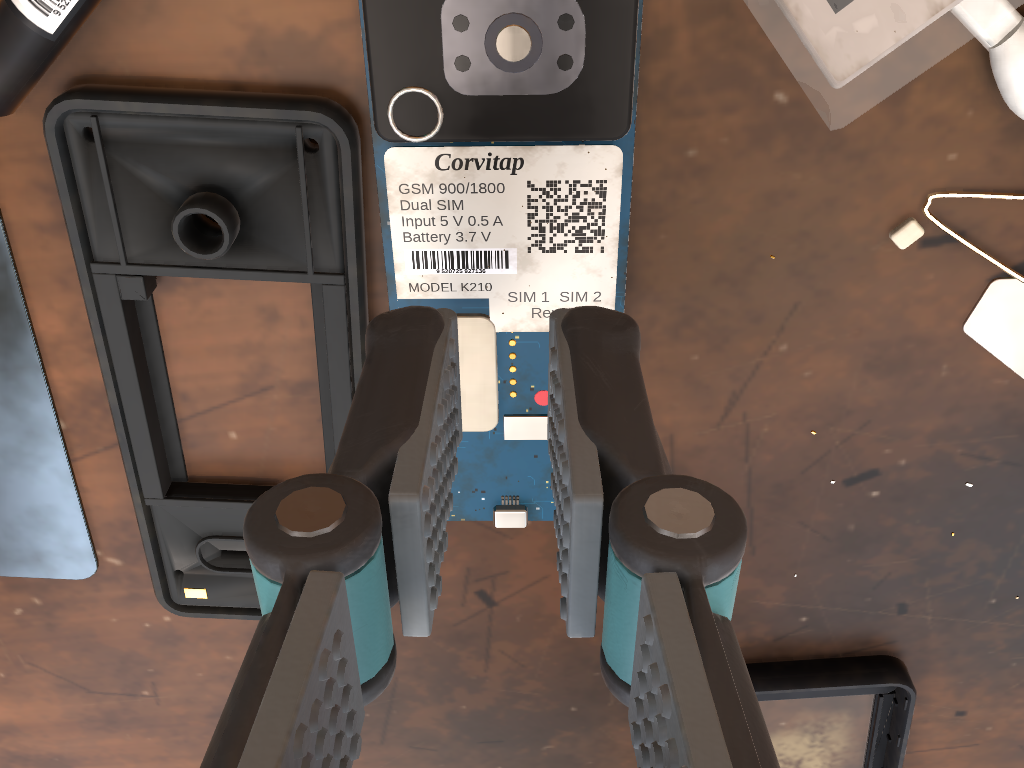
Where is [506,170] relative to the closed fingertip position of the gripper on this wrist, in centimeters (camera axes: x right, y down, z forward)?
(0.0, -4.3, 2.1)

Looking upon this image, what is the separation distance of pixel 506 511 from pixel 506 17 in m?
0.101

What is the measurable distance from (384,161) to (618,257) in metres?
0.044

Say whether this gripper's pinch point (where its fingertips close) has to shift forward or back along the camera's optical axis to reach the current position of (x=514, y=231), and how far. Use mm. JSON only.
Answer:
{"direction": "forward", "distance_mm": 27}

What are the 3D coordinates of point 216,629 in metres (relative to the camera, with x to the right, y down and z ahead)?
(-0.072, 0.060, 0.228)

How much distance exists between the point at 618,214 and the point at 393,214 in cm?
3.9

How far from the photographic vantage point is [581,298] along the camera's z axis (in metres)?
0.171

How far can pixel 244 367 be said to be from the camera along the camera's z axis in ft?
0.606

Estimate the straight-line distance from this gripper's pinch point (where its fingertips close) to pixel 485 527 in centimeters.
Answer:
7.6

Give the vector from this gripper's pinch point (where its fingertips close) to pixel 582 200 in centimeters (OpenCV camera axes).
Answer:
(1.4, -3.8, 2.4)

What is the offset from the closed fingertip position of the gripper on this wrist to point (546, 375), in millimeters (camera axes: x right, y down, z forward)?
(8, -8, 46)

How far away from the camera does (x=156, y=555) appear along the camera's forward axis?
20.6 cm

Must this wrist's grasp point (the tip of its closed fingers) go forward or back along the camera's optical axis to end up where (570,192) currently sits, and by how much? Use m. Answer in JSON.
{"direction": "forward", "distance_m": 0.023}

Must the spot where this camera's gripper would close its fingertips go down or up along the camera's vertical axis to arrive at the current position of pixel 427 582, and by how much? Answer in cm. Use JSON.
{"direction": "down", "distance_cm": 1.8}

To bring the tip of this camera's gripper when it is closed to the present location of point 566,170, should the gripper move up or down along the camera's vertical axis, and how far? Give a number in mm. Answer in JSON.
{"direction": "up", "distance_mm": 42}

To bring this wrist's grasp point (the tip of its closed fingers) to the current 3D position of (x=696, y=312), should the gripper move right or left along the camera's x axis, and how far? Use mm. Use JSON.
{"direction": "right", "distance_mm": 36}

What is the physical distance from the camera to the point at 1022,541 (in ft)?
0.683

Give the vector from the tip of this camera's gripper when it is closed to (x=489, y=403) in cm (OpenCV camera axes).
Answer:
(-0.3, -0.3, 4.8)

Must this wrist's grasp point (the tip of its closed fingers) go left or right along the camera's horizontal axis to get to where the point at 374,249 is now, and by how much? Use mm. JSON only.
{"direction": "left", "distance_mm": 24}

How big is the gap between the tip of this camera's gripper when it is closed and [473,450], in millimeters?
57
